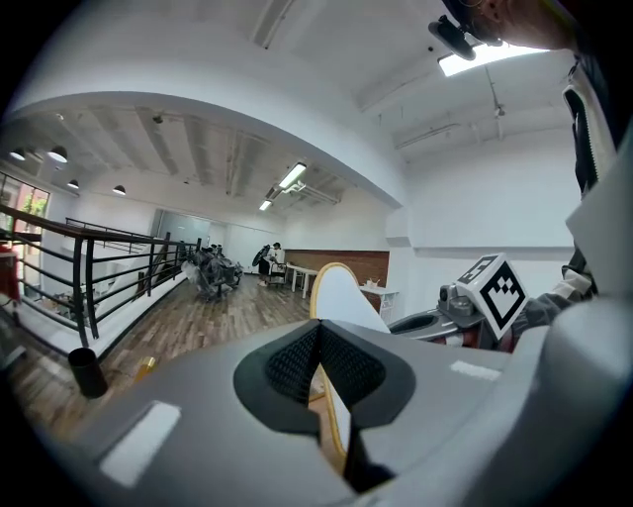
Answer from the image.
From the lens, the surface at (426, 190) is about two hundred one centimetres away.
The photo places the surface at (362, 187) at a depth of one hundred eighty-seven centimetres.
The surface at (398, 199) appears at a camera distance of two hundred three centimetres.
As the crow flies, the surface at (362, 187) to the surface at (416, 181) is one hundred eighteen centimetres.
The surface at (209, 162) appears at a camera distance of three hundred fifty-two centimetres.
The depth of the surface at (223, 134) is two hundred forty-four centimetres.
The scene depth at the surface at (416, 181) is two hundred fifteen centimetres.
